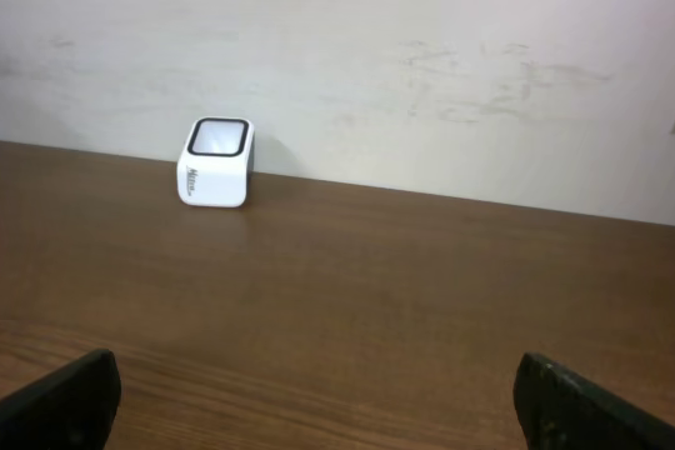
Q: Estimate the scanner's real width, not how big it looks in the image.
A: I'd say 9.5 cm.
